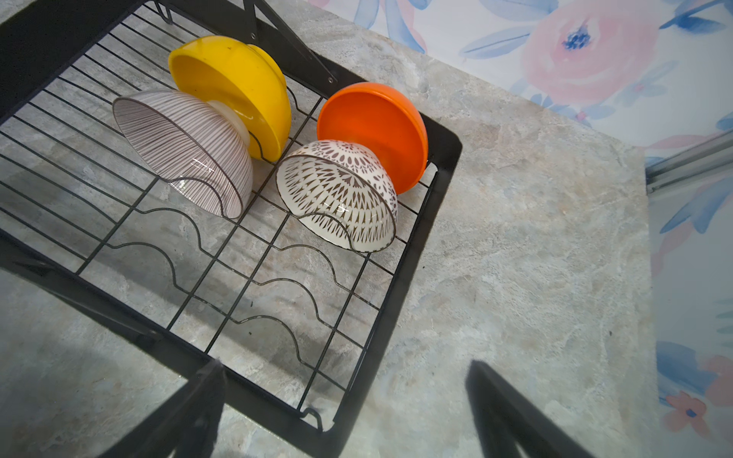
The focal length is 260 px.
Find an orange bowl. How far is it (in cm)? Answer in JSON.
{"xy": [367, 115], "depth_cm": 23.3}
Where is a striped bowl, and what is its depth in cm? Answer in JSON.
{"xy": [181, 126], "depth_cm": 16.9}
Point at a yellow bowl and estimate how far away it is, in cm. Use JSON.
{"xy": [225, 70], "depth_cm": 19.0}
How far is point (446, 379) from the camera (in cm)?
26.3
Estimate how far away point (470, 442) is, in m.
0.250
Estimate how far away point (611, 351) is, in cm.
29.8
